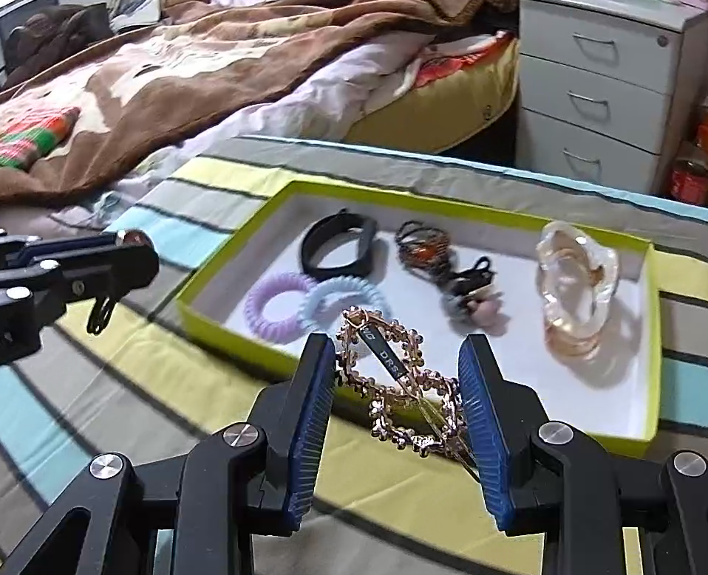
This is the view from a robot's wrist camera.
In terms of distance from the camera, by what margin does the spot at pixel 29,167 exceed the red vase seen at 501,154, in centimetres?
I don't see a red vase.
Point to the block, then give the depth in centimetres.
I can't find the block in this picture.
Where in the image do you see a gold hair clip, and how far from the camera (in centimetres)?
400,378, 12.9 cm
